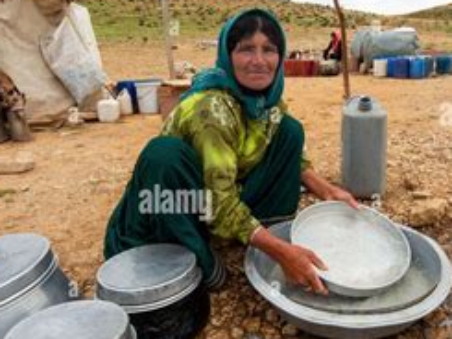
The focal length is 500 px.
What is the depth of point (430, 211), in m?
2.715
